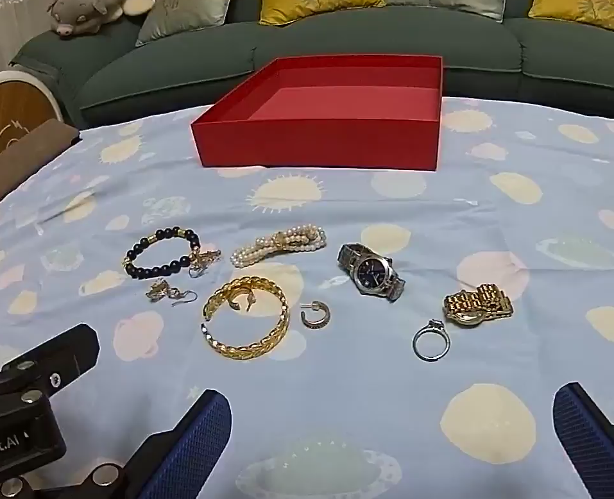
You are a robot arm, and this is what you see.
Q1. The point at 525,297 or the point at 185,214: which one is farther away from the camera?
A1. Between the point at 525,297 and the point at 185,214, the one lying at greater depth is the point at 185,214.

Q2. For this image, determine the depth of the point at 181,433. [centimetres]
A2. The picture puts the point at 181,433 at a depth of 8.9 cm.

Q3. The point at 551,68 is it farther from camera than the point at 170,151? Answer yes or no.
A3. Yes.

Q4. Depth check: which is nearer the camera, the point at 560,322 or the point at 172,226?
A4. Of the point at 560,322 and the point at 172,226, the lower depth value goes to the point at 560,322.

Q5. Kindly provide the distance between the point at 525,297 and the point at 170,151. [centimetres]
A5. The distance separating the point at 525,297 and the point at 170,151 is roughly 41.9 cm.

Q6. Give me the direct distance from the point at 560,322 to the point at 181,433. [centimetres]
A6. The actual distance between the point at 560,322 and the point at 181,433 is close to 20.8 cm.

Q7. Distance from the point at 185,214 to the point at 551,68, in centimetres?
A7. The point at 551,68 and the point at 185,214 sit about 92.7 cm from each other.

